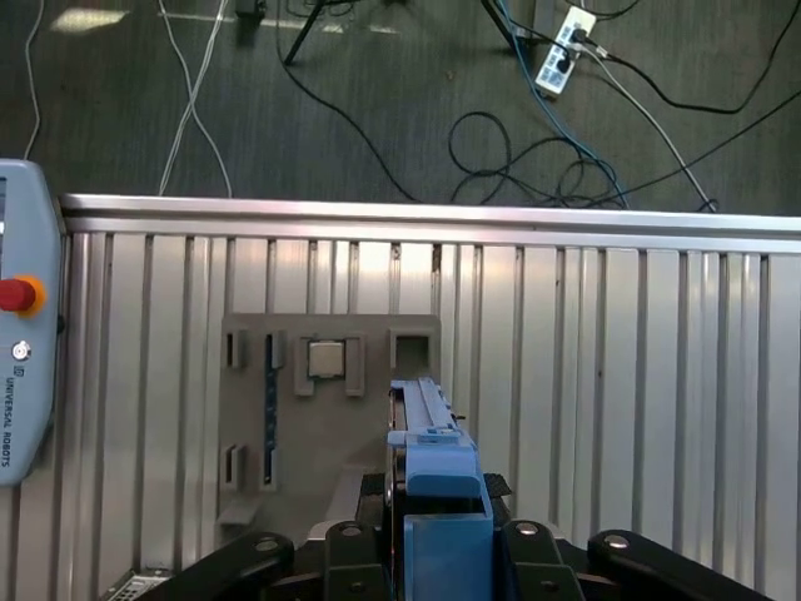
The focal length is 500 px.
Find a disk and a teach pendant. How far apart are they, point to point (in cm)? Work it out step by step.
Disk: pixel (437, 466), depth: about 12.5 cm
Teach pendant: pixel (25, 326), depth: about 44.4 cm
Difference in the image plane: about 34.7 cm
Depth difference = 44.4 - 12.5 = 31.9 cm
Distance = sqrt(difference in the image plane^2 + depth difference^2) = sqrt(34.7^2 + 31.9^2) = 47.1 cm
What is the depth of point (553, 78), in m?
1.312
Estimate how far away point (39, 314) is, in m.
0.445
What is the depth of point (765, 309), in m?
0.481
